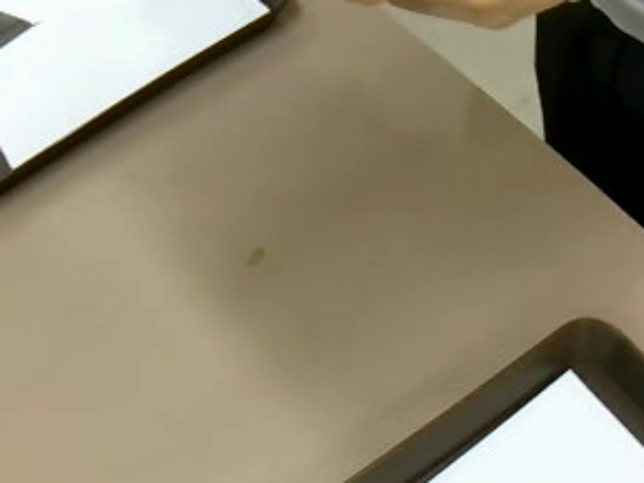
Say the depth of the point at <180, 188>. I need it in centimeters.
68.8 cm
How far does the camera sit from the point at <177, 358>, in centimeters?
59.6 cm
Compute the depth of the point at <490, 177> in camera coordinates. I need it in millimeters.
628 mm
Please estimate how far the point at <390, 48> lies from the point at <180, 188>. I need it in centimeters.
23.1 cm
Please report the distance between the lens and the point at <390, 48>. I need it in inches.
28.7 in
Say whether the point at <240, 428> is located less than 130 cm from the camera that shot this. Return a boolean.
true
